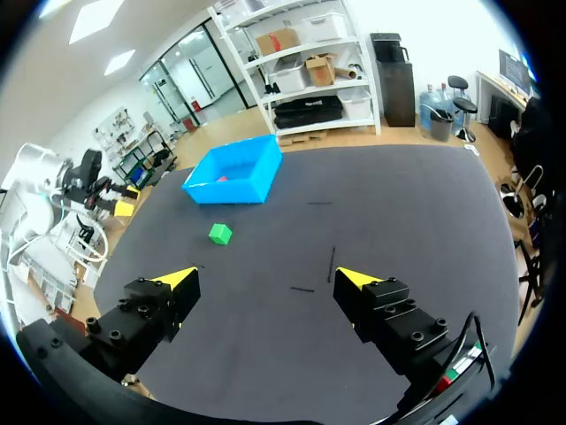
Input: distance from camera to the box at [250, 181]? A rough figure will do. Say it as you would aloud.
Output: Thirty-six centimetres
Input: the green cube at [220, 234] or point [162, 128] nearer to camera
Output: The green cube at [220, 234]
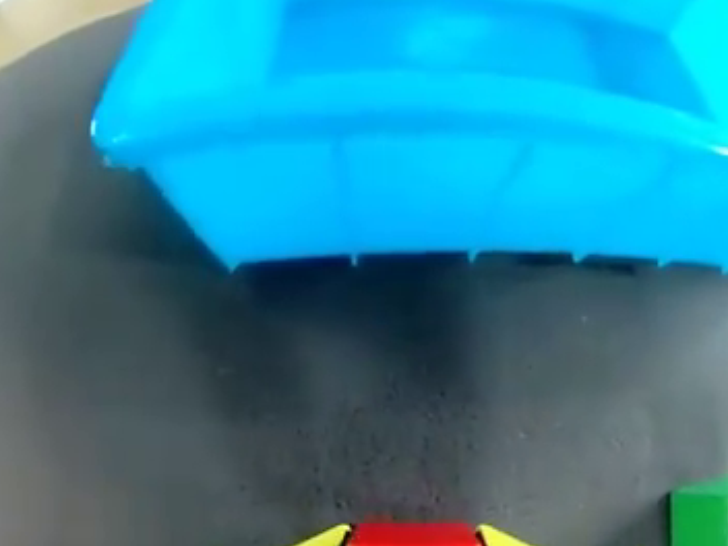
Input: distance from camera to point [209, 534]? A rough figure will do. Say it as you would aloud.
Output: Ten centimetres
Input: the blue plastic box at [497, 203] or point [609, 29] nearer to camera
Output: The blue plastic box at [497, 203]
